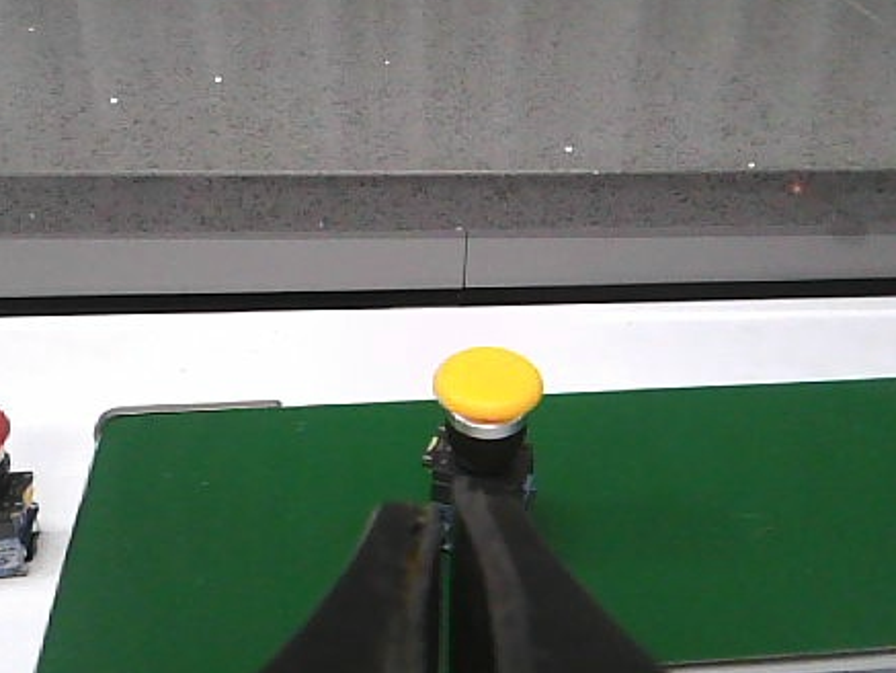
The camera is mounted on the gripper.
* **required jaw opening for the yellow button near column 486, row 384 (mm):** 38
* **distance camera to the green conveyor belt near column 800, row 518 (mm):** 398
